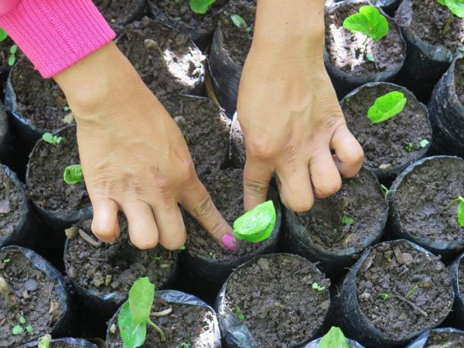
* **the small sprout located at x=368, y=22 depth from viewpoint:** 73.8 cm
